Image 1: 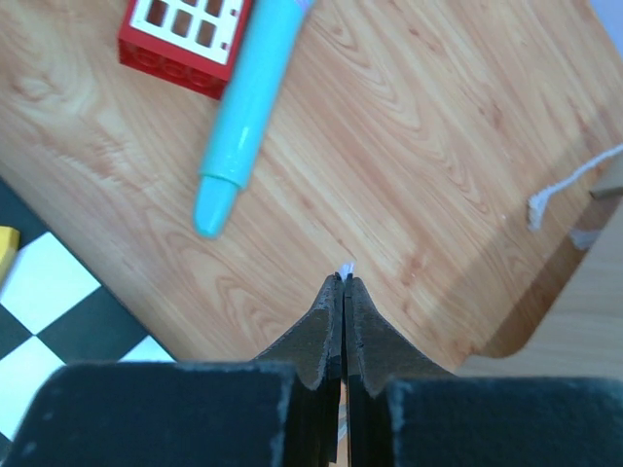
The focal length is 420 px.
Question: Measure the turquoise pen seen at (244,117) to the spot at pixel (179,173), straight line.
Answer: Just about 2.2 inches.

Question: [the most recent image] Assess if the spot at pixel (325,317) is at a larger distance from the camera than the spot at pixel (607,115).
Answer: no

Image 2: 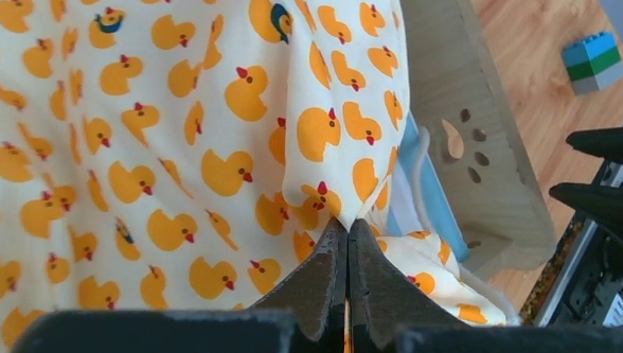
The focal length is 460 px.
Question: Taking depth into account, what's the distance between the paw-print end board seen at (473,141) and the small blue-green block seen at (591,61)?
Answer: ~12.4 inches

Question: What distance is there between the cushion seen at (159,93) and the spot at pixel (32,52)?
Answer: About 2.4 inches apart.

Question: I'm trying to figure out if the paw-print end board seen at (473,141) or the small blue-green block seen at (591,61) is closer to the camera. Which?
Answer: The paw-print end board is closest.

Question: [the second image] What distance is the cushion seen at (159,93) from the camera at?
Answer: Maybe 7.2 inches.

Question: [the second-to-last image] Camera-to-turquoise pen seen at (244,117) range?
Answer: The camera is 10.6 inches from the turquoise pen seen at (244,117).

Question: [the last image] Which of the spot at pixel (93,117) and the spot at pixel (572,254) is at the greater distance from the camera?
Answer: The spot at pixel (572,254).

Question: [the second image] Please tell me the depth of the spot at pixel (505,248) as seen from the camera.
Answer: Somewhere near 12.5 inches.

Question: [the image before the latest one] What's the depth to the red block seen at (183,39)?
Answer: Roughly 10.2 inches from the viewpoint.

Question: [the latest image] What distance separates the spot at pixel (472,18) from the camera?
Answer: 11.0 inches or so.

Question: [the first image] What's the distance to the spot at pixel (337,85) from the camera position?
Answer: Looks like 13.1 inches.

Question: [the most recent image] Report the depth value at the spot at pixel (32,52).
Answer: 7.8 inches.

